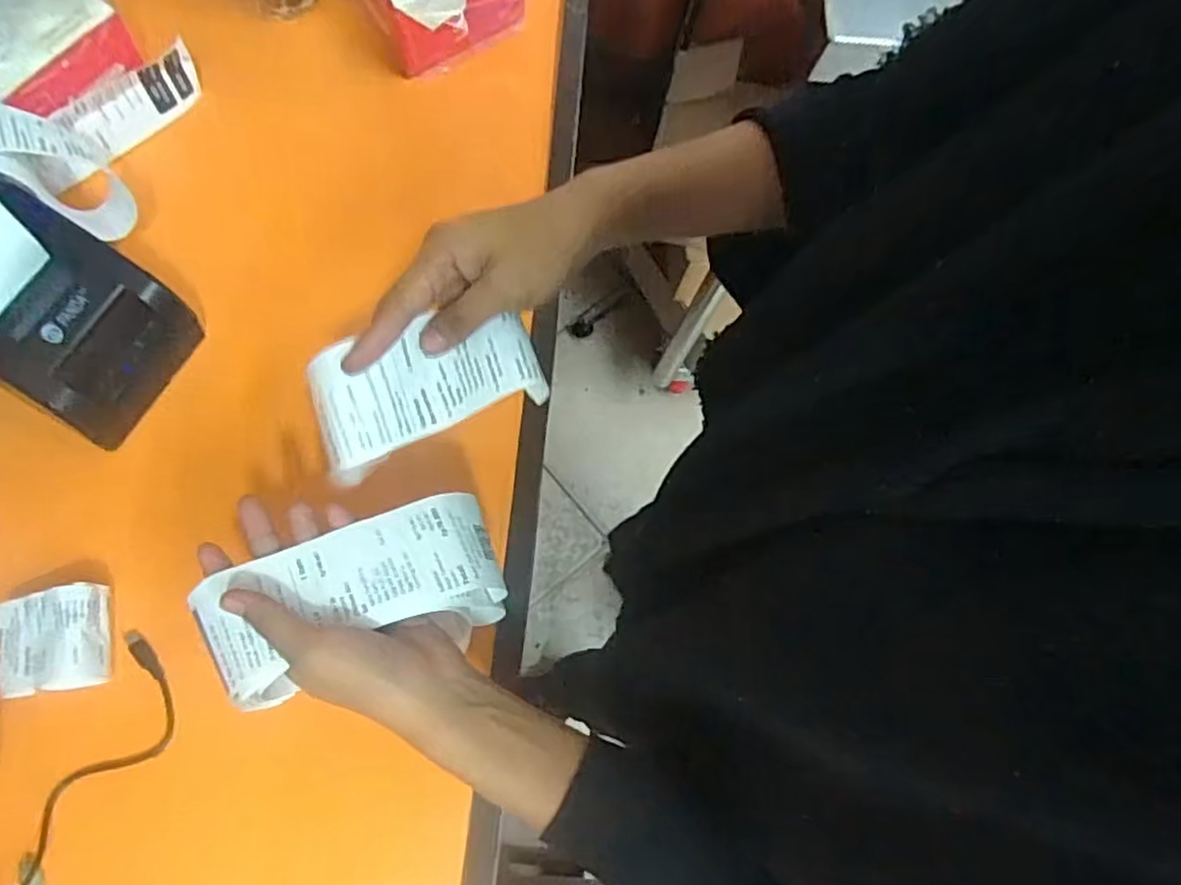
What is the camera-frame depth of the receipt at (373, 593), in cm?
33.1
